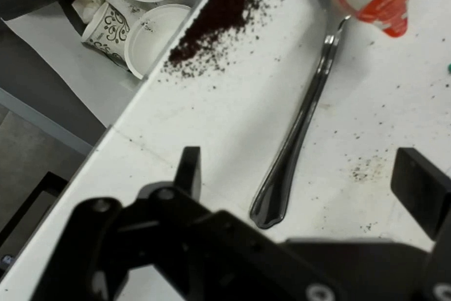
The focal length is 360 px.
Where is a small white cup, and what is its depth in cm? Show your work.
Location: (106, 31)
Opposite edges: (101, 50), (120, 13)
Size in the image = √((120 − 101)² + (50 − 13)²) = 42 px
Real size ≈ 7.7 cm
Depth = focal length × real size ÷ size in the image = 360 × 7.7 ÷ 42 = 66.0 cm
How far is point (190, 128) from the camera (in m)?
0.20
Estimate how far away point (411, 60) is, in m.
0.19
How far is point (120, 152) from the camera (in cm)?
19.8
